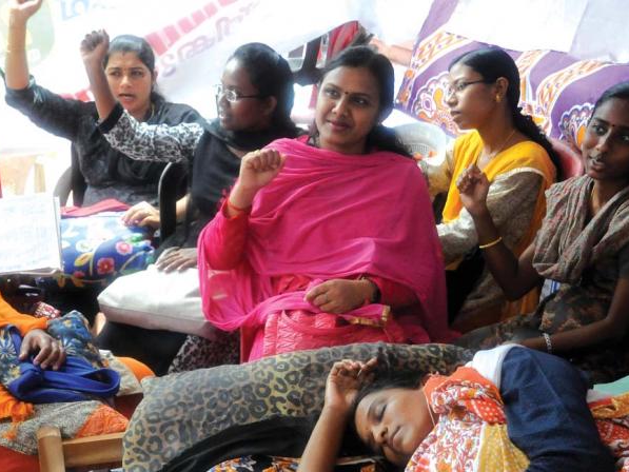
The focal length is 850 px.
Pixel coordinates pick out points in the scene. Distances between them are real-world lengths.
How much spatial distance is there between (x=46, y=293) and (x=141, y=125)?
0.68 metres

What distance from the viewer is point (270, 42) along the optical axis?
11.9 feet

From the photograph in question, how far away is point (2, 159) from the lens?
4539 millimetres

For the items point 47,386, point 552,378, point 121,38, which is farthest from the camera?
point 121,38

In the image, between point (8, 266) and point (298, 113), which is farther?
point (298, 113)

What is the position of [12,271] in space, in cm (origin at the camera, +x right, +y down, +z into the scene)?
(-86, 10, 238)

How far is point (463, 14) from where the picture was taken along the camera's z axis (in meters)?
3.47

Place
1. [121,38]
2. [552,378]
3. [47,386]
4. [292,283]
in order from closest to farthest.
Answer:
1. [552,378]
2. [47,386]
3. [292,283]
4. [121,38]

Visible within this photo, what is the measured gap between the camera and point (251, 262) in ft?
7.91

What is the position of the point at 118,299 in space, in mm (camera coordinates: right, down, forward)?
(-562, 183, 2417)

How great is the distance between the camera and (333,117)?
7.76 feet

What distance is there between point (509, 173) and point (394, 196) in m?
0.40

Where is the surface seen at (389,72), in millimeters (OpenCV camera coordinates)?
(212, -466, 2430)

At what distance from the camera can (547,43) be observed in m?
3.11

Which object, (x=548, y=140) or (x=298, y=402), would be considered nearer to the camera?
(x=298, y=402)

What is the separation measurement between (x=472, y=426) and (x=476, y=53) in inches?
60.5

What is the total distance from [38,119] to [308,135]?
1119 mm

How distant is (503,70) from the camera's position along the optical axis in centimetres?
270

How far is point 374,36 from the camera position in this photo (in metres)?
3.91

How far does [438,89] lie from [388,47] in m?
0.75

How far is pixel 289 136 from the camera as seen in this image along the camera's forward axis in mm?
2763

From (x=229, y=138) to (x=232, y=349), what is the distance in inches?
26.6

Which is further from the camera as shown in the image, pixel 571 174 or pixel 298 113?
pixel 298 113
